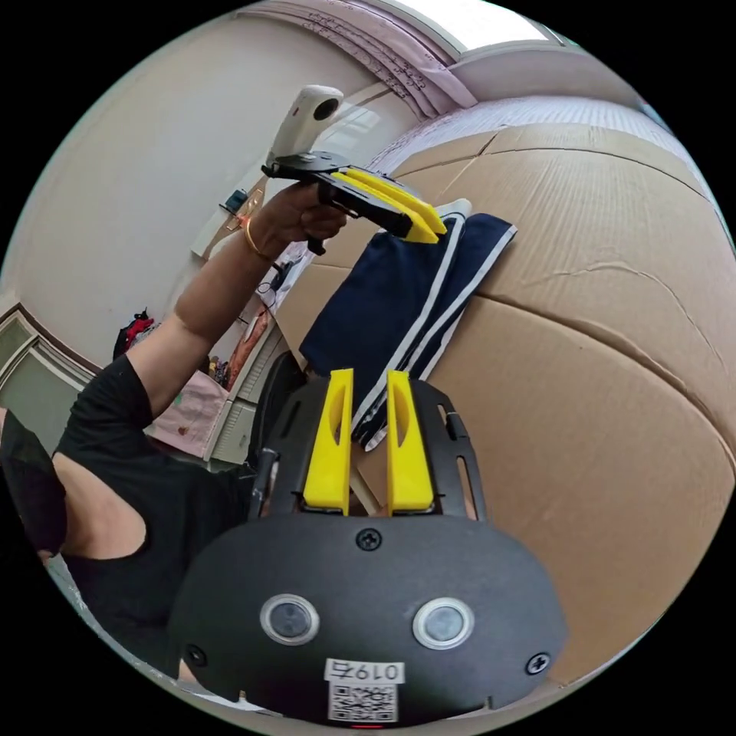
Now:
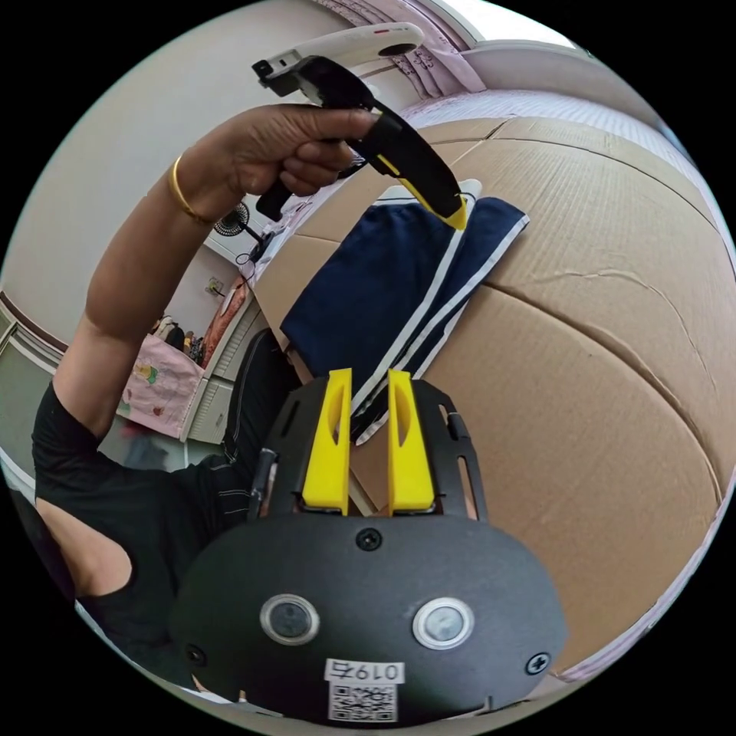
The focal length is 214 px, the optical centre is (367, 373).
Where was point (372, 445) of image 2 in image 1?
[379, 449]
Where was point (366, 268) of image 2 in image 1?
[372, 291]
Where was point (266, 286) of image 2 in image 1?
[286, 312]
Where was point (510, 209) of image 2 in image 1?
[498, 222]
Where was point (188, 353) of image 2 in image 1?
[213, 377]
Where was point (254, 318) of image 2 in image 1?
[277, 343]
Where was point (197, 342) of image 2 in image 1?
[222, 366]
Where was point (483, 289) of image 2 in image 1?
[476, 299]
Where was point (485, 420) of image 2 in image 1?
[482, 420]
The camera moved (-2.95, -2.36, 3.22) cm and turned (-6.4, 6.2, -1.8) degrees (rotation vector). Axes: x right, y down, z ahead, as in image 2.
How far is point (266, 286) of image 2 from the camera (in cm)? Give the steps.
Same point in image 1: (286, 312)
Lens distortion: too large to triangulate
Depth ≈ 92.1 cm
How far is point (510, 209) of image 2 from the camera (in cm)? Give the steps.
Same point in image 1: (498, 222)
Lens distortion: too large to triangulate
Depth ≈ 26.5 cm
